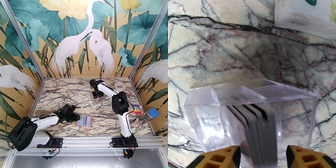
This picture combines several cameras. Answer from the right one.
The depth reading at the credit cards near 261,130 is 66 millimetres.
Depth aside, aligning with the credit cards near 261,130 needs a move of 4 millimetres to the left and 30 millimetres up.
